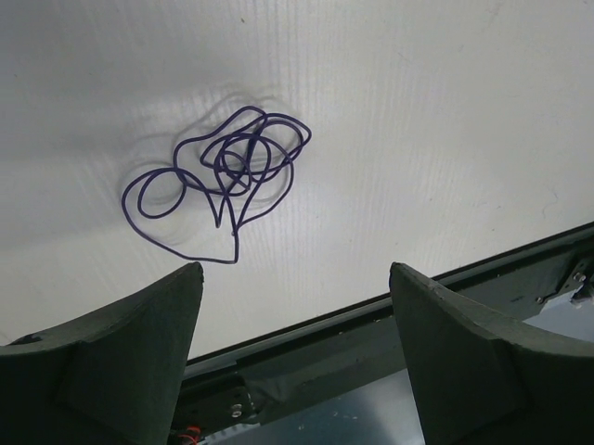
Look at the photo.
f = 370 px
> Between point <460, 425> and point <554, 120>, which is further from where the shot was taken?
Point <554, 120>
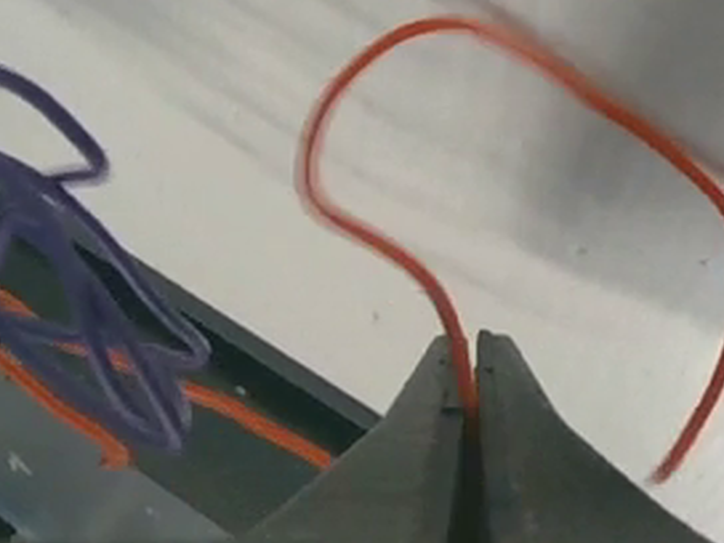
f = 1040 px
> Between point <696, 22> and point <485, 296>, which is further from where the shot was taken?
Point <485, 296>
